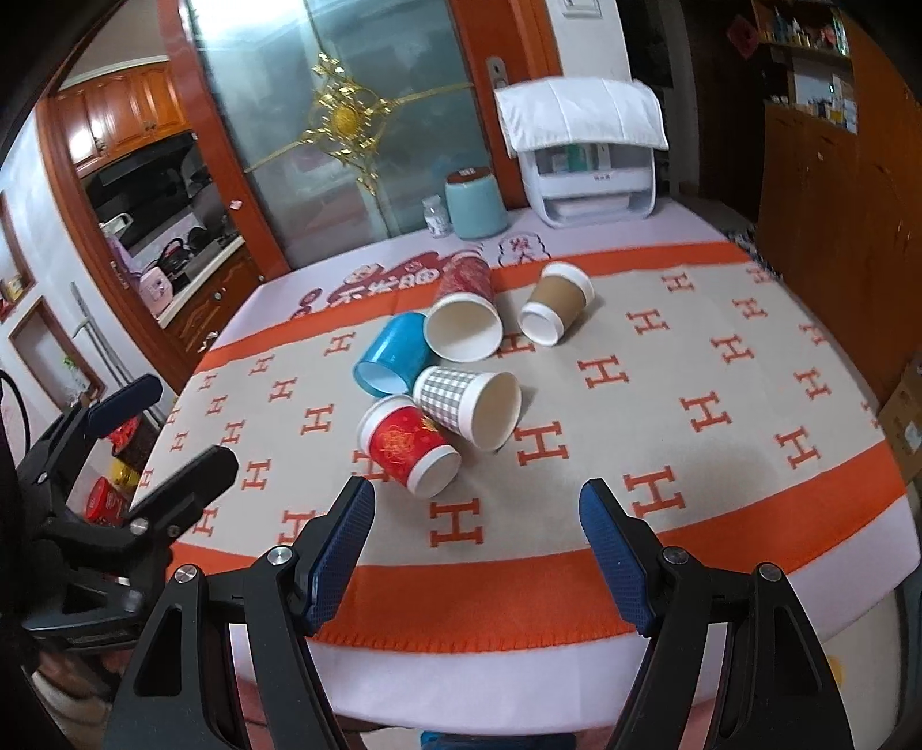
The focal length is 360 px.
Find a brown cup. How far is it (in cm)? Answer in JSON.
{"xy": [556, 303], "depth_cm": 39.7}
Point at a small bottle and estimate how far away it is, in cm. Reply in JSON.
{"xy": [437, 217], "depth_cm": 71.9}
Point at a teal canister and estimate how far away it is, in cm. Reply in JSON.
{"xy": [476, 205], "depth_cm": 63.3}
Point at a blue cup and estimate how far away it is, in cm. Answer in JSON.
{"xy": [392, 352], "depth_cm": 39.7}
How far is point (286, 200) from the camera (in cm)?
75.7
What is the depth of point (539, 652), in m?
0.215
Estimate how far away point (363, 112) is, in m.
0.604
